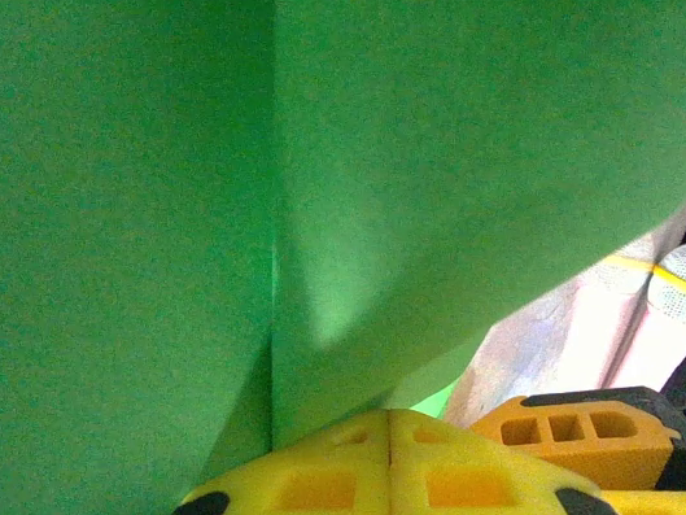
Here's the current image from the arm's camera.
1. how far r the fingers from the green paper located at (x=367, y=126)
60 mm
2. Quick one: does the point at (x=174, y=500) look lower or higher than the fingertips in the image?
lower
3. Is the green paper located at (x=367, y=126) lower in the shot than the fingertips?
no
